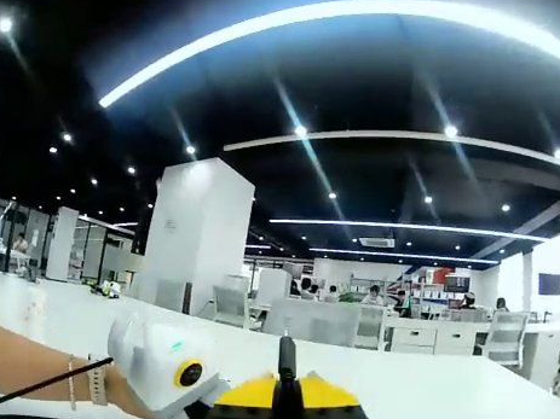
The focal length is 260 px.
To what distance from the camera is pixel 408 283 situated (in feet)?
15.238

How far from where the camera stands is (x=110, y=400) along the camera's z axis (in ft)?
0.510

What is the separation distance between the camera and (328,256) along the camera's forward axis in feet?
16.629

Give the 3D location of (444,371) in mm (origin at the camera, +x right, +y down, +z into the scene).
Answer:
(479, 439, 505)

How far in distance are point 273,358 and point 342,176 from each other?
3.565 m

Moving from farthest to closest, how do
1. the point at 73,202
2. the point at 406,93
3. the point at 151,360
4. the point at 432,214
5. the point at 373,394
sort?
the point at 73,202
the point at 432,214
the point at 406,93
the point at 373,394
the point at 151,360

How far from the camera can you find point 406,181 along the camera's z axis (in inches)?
142.24

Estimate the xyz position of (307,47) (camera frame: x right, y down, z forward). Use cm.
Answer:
(23.4, -148.4, 195.5)

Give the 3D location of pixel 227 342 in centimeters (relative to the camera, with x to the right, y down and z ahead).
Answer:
(-17.2, 42.2, 72.7)

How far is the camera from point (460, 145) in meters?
2.561

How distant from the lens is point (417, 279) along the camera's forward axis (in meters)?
4.625

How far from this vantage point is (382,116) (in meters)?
2.590

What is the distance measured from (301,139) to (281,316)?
226.6cm

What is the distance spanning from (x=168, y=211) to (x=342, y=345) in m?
3.044

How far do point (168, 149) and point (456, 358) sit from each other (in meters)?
4.063

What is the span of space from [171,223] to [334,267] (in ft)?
10.657

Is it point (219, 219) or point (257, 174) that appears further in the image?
point (257, 174)

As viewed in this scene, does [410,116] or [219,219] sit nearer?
[410,116]

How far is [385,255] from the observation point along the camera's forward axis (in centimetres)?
465.6

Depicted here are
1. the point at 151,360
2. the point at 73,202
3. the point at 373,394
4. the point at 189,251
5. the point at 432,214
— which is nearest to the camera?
the point at 151,360

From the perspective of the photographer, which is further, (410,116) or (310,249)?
(310,249)

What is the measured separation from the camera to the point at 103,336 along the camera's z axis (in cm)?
48.2

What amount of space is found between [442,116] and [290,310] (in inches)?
102.57
